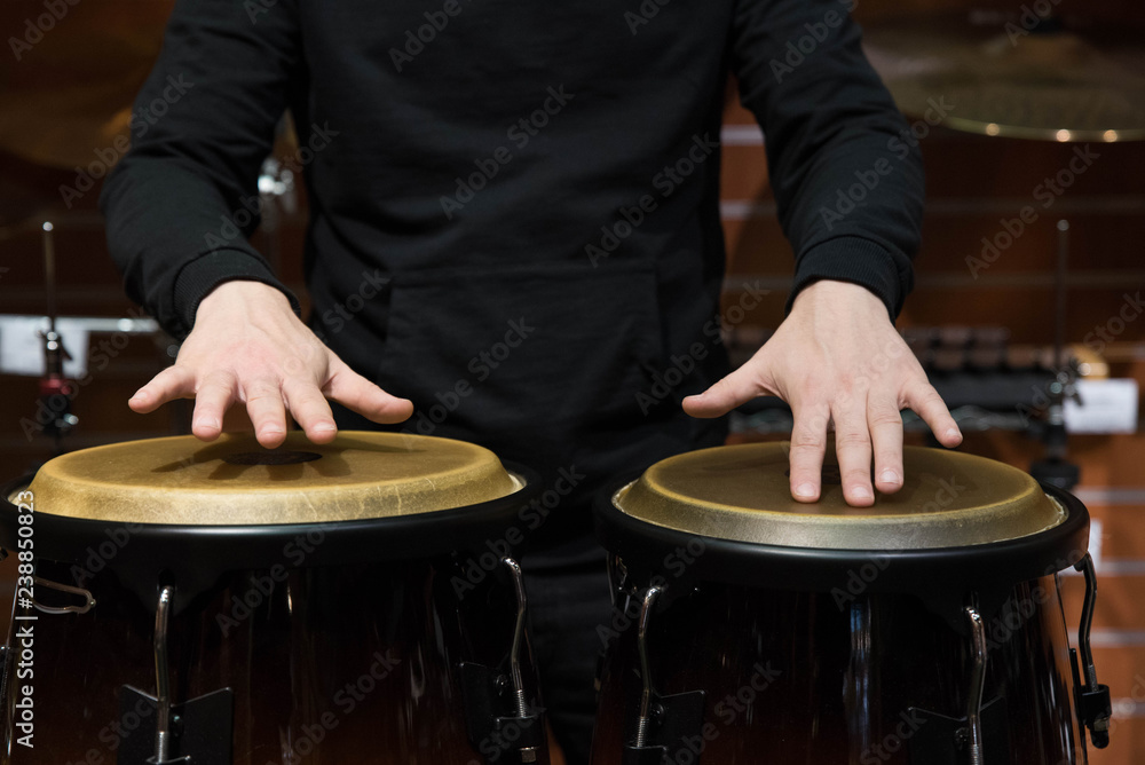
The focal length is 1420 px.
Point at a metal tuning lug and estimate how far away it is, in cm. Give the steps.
Position in the image: (1090, 686)
Edges: (1086, 553), (1097, 748)
Span in pixels = sqrt((1097 - 1086)^2 + (748 - 553)^2) = 195 px
Actual span ≈ 12.8 cm
Depth = focal length * actual span / span in pixels = 1420 * 12.8 / 195 = 93.2 cm
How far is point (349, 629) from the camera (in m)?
0.85
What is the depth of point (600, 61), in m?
1.15
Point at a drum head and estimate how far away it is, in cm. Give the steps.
Position in the image: (836, 536)
Edges: (595, 519), (1087, 536)
Span in pixels = sqrt((1087 - 595)^2 + (536 - 519)^2) = 492 px
Actual span ≈ 29.5 cm
Depth = focal length * actual span / span in pixels = 1420 * 29.5 / 492 = 85.1 cm
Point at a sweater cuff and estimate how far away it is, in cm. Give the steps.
Position in the image: (218, 275)
Edges: (174, 292), (269, 268)
Span in pixels = sqrt((269 - 174)^2 + (292 - 268)^2) = 98 px
Actual span ≈ 6.9 cm
Depth = focal length * actual span / span in pixels = 1420 * 6.9 / 98 = 100.0 cm
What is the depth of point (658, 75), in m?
1.16
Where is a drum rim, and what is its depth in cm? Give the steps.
Position in the image: (841, 560)
Edges: (597, 536), (1078, 560)
Span in pixels = sqrt((1078 - 597)^2 + (560 - 536)^2) = 482 px
Actual span ≈ 28.1 cm
Depth = focal length * actual span / span in pixels = 1420 * 28.1 / 482 = 82.8 cm
